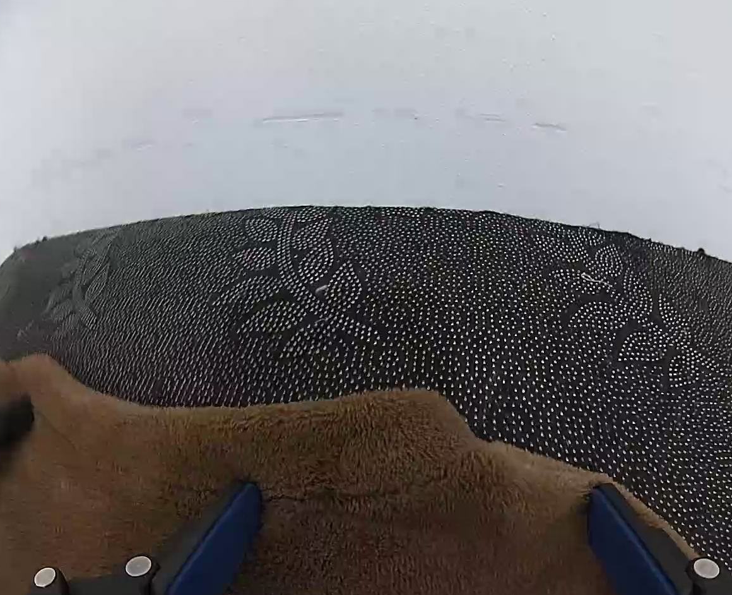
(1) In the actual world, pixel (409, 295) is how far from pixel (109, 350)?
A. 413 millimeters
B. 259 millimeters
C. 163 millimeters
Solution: C.
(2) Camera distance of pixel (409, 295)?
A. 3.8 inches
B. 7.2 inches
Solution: B.
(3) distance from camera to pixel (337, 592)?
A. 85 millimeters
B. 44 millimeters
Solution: A.
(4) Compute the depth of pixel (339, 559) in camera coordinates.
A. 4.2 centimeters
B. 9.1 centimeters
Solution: B.
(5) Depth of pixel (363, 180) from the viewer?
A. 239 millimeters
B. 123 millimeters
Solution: A.
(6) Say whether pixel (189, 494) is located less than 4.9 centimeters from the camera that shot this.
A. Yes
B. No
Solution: B.
